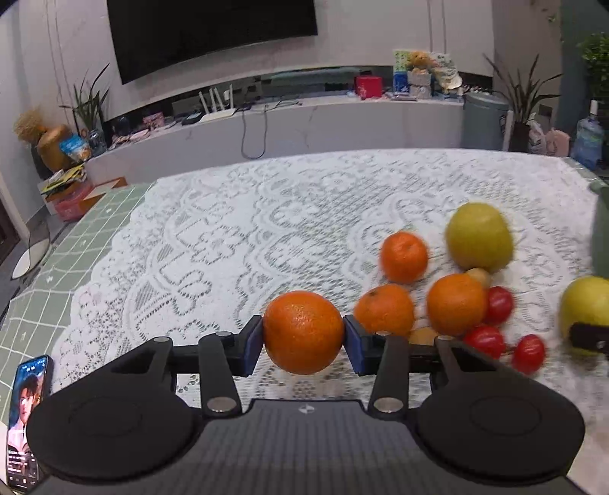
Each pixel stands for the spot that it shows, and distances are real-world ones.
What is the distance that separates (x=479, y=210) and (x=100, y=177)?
207.9 centimetres

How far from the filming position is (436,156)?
17.56 inches

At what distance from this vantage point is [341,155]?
477mm

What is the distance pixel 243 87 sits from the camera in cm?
146.3

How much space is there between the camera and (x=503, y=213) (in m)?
0.30

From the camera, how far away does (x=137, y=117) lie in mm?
1569

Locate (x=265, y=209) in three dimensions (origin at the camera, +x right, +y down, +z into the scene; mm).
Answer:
(-53, -59, 362)

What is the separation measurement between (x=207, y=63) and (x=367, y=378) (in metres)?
1.80

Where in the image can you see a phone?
(21, 418)

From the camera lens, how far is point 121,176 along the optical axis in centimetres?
152.7

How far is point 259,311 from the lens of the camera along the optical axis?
0.772 feet

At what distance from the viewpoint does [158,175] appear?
154.3 cm

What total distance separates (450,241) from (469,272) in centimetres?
3.3

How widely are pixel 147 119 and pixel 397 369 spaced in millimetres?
2055

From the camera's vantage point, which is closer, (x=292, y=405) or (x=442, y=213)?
(x=292, y=405)

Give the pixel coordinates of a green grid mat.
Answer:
(46, 274)

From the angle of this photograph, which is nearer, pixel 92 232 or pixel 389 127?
pixel 92 232

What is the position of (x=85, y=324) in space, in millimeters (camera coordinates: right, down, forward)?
(-241, 76, 235)

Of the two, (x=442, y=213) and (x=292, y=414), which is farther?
(x=442, y=213)
